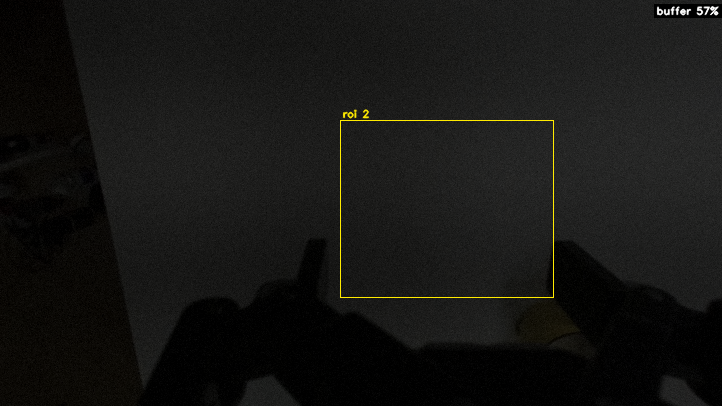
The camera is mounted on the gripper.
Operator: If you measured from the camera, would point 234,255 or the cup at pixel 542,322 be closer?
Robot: cup at pixel 542,322
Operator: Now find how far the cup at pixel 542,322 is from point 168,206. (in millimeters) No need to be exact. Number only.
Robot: 469
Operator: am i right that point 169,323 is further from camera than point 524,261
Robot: Yes.
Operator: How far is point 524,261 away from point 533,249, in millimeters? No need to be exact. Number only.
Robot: 18
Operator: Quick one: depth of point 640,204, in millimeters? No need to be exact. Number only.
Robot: 454
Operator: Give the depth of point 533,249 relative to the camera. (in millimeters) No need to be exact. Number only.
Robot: 483
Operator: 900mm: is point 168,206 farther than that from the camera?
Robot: No.
